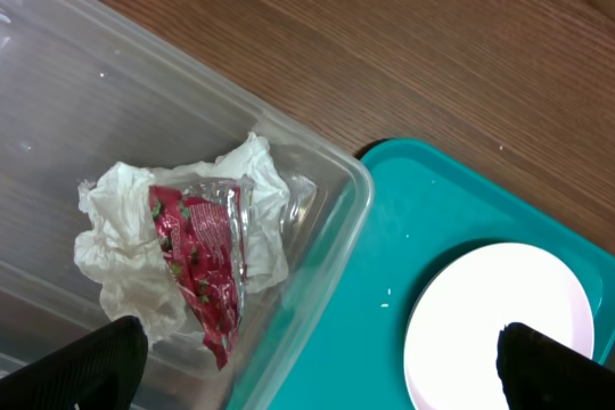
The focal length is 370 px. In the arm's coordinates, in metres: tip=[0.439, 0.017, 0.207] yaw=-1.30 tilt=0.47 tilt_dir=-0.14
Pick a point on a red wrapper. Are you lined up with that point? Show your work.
Red wrapper: pixel (199, 212)
Spot straight below the gripper: (272, 246)
Error right in the picture ≈ -0.047 m
Error up in the picture ≈ 0.025 m
Picture right, in the arm's axes = (cos(yaw), sin(yaw)) = (cos(-1.30), sin(-1.30)) = (0.267, -0.964)
Picture up, in the arm's axes = (-sin(yaw), cos(yaw)) = (0.964, 0.267)
Move = error right · picture right + error up · picture up = -0.047 · (0.267, -0.964) + 0.025 · (0.964, 0.267) = (0.012, 0.052) m
Goal = tip + move = (0.439, 0.017) + (0.012, 0.052) = (0.451, 0.069) m
Distance to move = √(0.012² + 0.052²) = 0.053 m
Lined up (within 0.02 m)? 0.053 ≥ 0.02, so no
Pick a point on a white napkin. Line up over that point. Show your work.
White napkin: pixel (119, 256)
Spot straight below the gripper: (272, 246)
Error right in the picture ≈ -0.101 m
Error up in the picture ≈ -0.006 m
Picture right, in the arm's axes = (cos(yaw), sin(yaw)) = (cos(-1.30), sin(-1.30)) = (0.267, -0.964)
Picture up, in the arm's axes = (-sin(yaw), cos(yaw)) = (0.964, 0.267)
Move = error right · picture right + error up · picture up = -0.101 · (0.267, -0.964) + (-0.006) · (0.964, 0.267) = (-0.033, 0.096) m
Goal = tip + move = (0.439, 0.017) + (-0.033, 0.096) = (0.406, 0.113) m
Distance to move = √((-0.033)² + 0.096²) = 0.102 m
Lined up before moving (within 0.02 m)? 0.102 ≥ 0.02, so no
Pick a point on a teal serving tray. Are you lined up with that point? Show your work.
Teal serving tray: pixel (442, 212)
Spot straight below the gripper: (272, 246)
Error right in the picture ≈ 0.153 m
Error up in the picture ≈ 0.025 m
Picture right, in the arm's axes = (cos(yaw), sin(yaw)) = (cos(-1.30), sin(-1.30)) = (0.267, -0.964)
Picture up, in the arm's axes = (-sin(yaw), cos(yaw)) = (0.964, 0.267)
Move = error right · picture right + error up · picture up = 0.153 · (0.267, -0.964) + 0.025 · (0.964, 0.267) = (0.065, -0.141) m
Goal = tip + move = (0.439, 0.017) + (0.065, -0.141) = (0.504, -0.124) m
Distance to move = √(0.065² + (-0.141)²) = 0.155 m
Lined up (within 0.02 m)? 0.155 ≥ 0.02, so no
